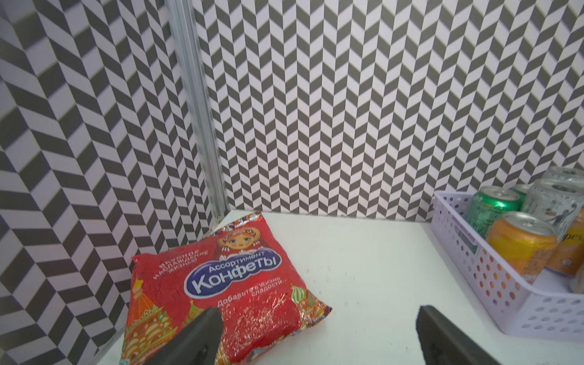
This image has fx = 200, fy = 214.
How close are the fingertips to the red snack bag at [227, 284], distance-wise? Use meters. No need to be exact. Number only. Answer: 0.21
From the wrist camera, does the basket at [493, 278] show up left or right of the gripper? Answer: right
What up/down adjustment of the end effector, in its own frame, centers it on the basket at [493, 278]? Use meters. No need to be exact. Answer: down: 0.14
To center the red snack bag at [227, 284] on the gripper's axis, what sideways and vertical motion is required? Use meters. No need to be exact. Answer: left: 0.11 and down: 0.13
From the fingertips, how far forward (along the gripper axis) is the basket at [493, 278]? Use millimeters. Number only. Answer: 144
